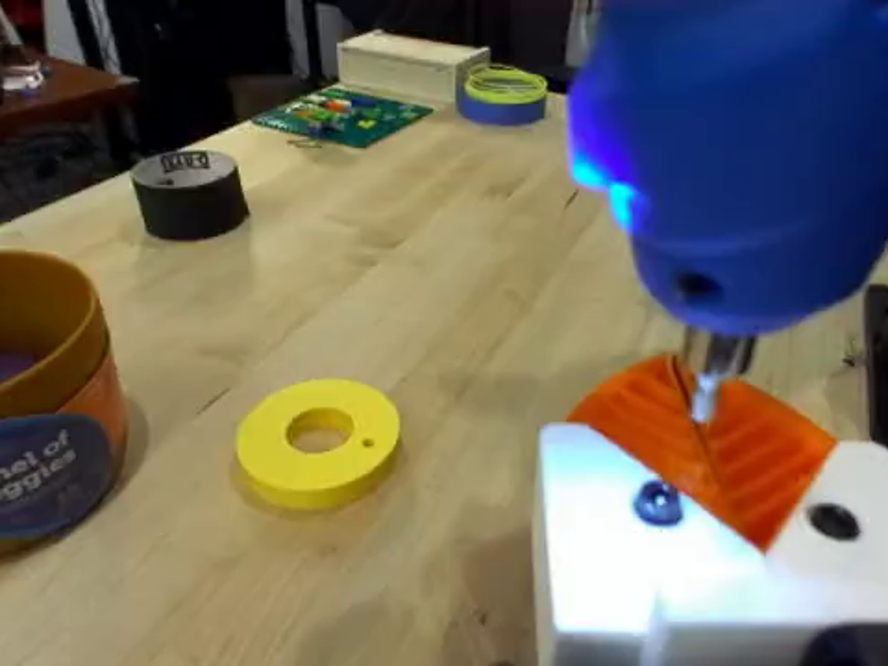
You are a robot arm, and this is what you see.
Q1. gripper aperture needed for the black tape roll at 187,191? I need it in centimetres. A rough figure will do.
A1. Maybe 8 cm.

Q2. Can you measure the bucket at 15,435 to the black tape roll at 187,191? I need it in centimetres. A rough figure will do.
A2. The distance is about 32 cm.

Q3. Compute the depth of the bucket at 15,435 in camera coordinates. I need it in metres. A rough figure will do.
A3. Close to 0.28 m.

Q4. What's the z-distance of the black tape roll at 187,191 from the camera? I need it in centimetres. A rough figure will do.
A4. 55 cm, roughly.

